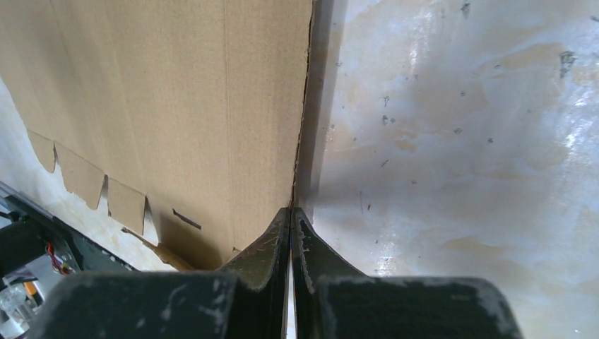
Can you see whether the sheet near column 176, row 106 or point column 523, row 324 is farther from the camera? sheet near column 176, row 106
Tell me the distance from the viewpoint to point column 549, row 22. Measure in centimeters. Number only. 7.9
Which one is closer to the lens, point column 551, row 15 or point column 578, row 263, in this image? point column 551, row 15
Give me the range from the camera to point column 196, row 63. Measure in centimeters. Number only. 15.2
Give an estimate of the distance between point column 549, row 22 and the sheet near column 176, row 106. Measure in centimeters. Number only. 16.5
What is the direct line distance between point column 414, row 253 and point column 578, row 263 in centimeters? Number only. 5.4
Estimate, in the real 3D scene, the distance from point column 371, row 138 to point column 523, row 324. Measure in centimeters. Number only. 9.7
distance point column 551, row 15 and point column 196, row 63
Measure in centimeters. Number only. 13.9
